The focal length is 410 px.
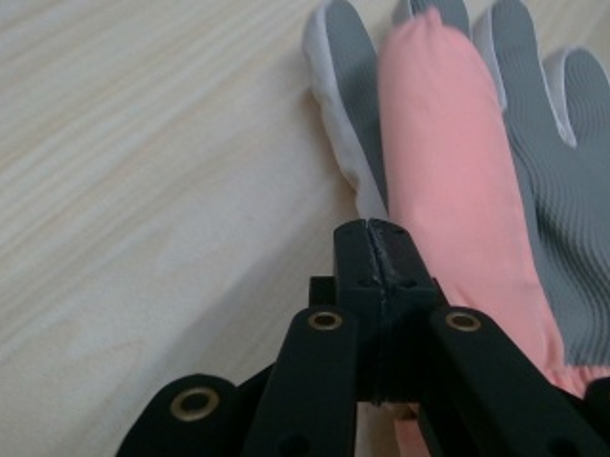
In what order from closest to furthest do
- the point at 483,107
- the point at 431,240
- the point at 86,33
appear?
the point at 431,240
the point at 483,107
the point at 86,33

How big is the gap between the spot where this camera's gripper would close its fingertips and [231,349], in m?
0.06

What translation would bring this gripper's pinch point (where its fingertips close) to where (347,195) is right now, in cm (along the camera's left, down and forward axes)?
(0.2, -1.9, 3.9)

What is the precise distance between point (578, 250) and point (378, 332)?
86mm

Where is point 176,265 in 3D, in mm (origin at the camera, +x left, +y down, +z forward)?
(42, 12, 140)

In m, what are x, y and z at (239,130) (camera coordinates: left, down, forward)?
(0.025, -0.037, 0.159)

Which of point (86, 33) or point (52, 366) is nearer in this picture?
point (52, 366)

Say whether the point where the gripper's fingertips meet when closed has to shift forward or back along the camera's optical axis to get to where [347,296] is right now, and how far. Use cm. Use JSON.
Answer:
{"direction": "back", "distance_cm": 3.3}

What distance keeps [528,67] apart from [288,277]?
0.425ft

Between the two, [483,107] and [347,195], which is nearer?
[483,107]

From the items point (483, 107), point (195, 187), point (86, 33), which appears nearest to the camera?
point (483, 107)

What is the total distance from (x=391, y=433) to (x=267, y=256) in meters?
0.07

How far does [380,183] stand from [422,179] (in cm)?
2.1

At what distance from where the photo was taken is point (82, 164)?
15.2cm

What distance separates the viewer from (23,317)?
5.22 inches

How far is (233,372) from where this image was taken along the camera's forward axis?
128 mm

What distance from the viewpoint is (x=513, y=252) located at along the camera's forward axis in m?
0.12

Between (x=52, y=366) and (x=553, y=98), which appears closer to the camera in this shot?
(x=52, y=366)

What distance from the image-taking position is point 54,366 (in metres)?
0.13

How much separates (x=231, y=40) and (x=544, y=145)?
5.18 inches

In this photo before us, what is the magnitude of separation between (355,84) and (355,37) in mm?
25

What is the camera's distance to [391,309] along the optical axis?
7.8 centimetres

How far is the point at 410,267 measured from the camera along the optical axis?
0.08 meters

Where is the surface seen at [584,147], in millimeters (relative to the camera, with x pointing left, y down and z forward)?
(-111, -32, 155)

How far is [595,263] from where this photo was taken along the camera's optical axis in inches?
4.75

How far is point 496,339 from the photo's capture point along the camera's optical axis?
6.5cm

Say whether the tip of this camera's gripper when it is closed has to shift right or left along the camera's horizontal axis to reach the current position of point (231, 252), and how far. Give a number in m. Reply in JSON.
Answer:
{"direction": "left", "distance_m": 0.042}
